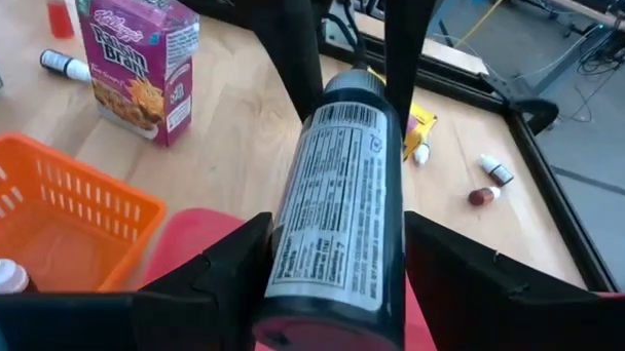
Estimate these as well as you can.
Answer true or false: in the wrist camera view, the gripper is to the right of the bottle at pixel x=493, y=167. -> false
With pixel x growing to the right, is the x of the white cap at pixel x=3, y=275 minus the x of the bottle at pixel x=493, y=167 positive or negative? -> negative
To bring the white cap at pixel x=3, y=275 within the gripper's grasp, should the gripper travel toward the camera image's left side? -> yes
